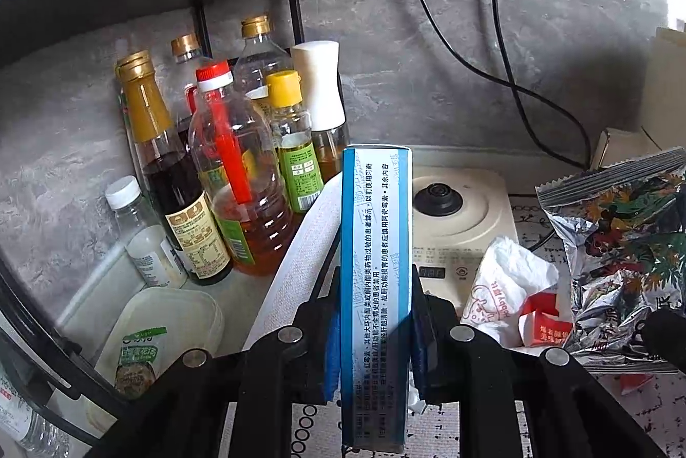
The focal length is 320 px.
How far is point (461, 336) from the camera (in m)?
0.08
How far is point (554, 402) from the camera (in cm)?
5.0
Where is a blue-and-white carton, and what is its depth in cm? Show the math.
Location: (376, 278)
Endpoints: (341, 298), (411, 299)
Apparent size = sqrt((411 - 341)^2 + (299 - 298)^2) = 70 px
Actual size: about 2.1 cm
Depth = focal length * actual size / apparent size = 320 * 2.1 / 70 = 9.6 cm
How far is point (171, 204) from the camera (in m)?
0.25
